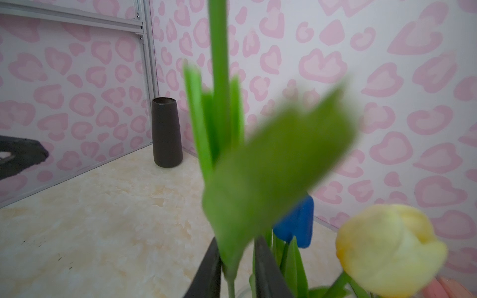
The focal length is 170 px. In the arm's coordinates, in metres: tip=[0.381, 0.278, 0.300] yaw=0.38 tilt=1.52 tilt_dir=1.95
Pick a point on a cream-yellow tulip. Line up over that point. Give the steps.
Cream-yellow tulip: pixel (389, 255)
Where the gripper would land: (235, 245)
Error right in the picture ≈ 0.065 m
Error up in the picture ≈ -0.016 m
Picture right, in the arm's axes = (cos(yaw), sin(yaw)) = (cos(0.38), sin(0.38)) = (0.929, 0.371)
Picture up, in the arm's axes = (-sin(yaw), cos(yaw)) = (-0.371, 0.929)
Move = error right · picture right + error up · picture up = 0.065 · (0.929, 0.371) + (-0.016) · (-0.371, 0.929) = (0.066, 0.009) m
Goal = tip + move = (0.381, 0.278) + (0.066, 0.009) = (0.447, 0.287) m
Distance to move = √(0.066² + 0.009²) = 0.067 m
Lined up before moving (within 0.02 m)? 0.067 ≥ 0.02, so no
